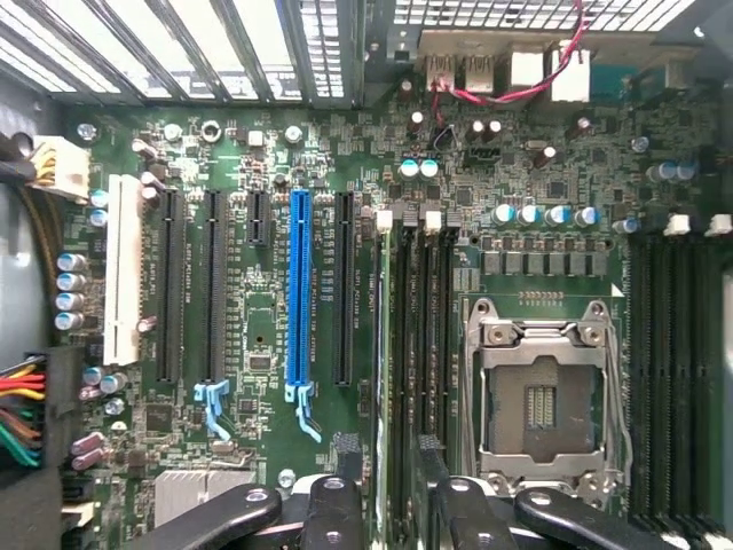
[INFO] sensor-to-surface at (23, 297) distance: 20.0cm.
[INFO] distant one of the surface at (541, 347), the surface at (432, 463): The surface at (541, 347).
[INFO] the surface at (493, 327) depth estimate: 21.3cm.
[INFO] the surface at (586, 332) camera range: 21.3cm.
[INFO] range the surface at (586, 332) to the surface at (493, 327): 4.5cm.
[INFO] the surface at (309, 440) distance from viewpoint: 21.5cm.
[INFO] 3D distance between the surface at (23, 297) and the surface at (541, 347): 23.8cm.
